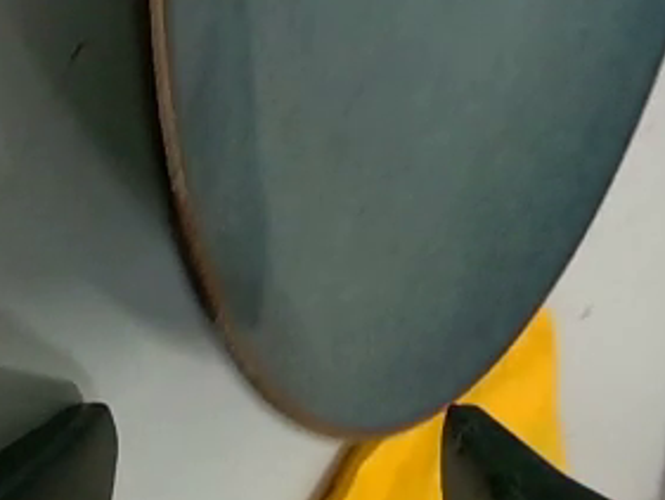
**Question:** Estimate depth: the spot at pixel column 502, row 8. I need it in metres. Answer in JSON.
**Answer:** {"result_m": 0.213}

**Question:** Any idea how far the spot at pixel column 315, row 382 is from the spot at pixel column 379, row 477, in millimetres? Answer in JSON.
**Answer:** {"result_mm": 89}

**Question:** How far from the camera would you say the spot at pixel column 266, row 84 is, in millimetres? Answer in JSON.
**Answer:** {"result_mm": 151}

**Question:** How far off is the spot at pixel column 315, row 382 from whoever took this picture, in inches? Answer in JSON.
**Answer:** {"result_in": 6.6}

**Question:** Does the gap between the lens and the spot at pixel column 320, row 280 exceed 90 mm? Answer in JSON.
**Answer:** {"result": true}

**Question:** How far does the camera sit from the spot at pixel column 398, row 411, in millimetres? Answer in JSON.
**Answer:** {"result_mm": 193}

